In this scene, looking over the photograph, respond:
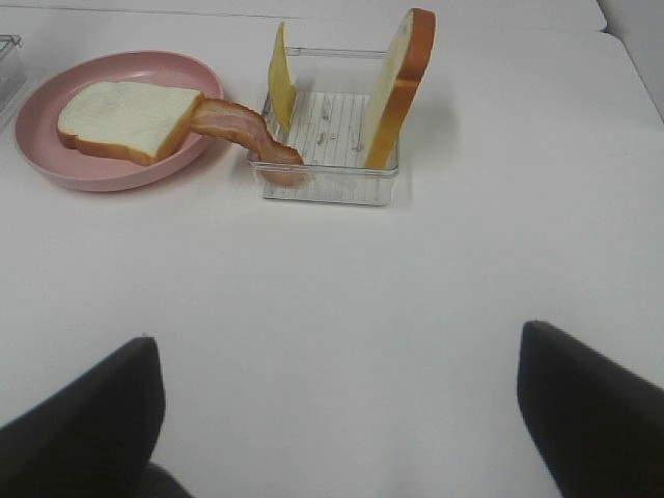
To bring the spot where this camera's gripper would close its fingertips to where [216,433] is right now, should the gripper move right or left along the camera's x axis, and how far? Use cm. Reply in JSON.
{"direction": "left", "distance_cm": 7.5}

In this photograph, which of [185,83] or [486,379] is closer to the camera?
[486,379]

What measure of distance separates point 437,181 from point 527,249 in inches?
4.09

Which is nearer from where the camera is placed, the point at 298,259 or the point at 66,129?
the point at 298,259

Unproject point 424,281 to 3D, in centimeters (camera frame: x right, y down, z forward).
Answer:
(7.3, 4.1, 41.1)

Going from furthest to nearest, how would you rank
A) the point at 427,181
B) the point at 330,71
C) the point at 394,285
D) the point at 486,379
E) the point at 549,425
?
the point at 330,71, the point at 427,181, the point at 394,285, the point at 486,379, the point at 549,425

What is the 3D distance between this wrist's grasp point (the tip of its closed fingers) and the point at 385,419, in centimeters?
24.2

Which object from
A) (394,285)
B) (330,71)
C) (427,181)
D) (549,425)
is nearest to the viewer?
(549,425)

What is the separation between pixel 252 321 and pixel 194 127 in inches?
6.71

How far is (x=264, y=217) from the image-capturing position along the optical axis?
1.509ft

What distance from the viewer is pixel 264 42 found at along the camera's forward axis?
65.0 cm

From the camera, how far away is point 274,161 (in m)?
0.45

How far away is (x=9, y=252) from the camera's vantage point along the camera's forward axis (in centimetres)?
43.9

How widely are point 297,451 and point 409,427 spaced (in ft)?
0.24

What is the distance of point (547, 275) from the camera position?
1.355 ft

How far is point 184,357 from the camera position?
1.226 feet

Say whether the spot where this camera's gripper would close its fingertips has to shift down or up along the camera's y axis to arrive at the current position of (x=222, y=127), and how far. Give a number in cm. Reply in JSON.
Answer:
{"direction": "up", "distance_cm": 11.8}

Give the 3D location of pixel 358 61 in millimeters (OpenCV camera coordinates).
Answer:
(27, -178, 551)

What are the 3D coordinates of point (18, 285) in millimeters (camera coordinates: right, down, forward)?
(-250, 44, 417)

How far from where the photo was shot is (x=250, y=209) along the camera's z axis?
467 mm

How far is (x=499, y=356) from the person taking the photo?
0.37 metres

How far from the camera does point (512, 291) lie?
15.92 inches

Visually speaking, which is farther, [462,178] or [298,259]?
[462,178]

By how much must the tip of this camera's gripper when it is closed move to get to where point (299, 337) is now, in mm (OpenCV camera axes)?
(-25, 48, 261)

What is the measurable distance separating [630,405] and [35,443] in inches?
3.54

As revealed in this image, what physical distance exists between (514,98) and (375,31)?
203 millimetres

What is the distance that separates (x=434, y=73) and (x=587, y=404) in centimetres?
55.3
